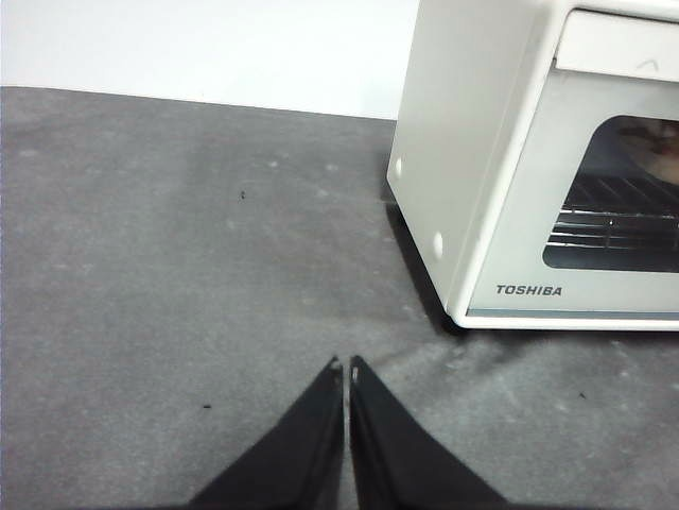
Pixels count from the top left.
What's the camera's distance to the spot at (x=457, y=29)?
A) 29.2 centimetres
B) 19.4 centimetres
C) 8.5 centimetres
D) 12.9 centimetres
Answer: A
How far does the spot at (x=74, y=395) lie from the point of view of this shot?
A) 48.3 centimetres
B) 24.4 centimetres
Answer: B
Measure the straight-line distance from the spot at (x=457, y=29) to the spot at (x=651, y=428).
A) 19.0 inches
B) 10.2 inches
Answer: B
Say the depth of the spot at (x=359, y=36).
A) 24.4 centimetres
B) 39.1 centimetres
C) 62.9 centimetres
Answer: C
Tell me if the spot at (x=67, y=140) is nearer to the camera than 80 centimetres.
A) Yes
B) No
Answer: A
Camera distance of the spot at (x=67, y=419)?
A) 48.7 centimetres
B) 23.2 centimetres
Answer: B
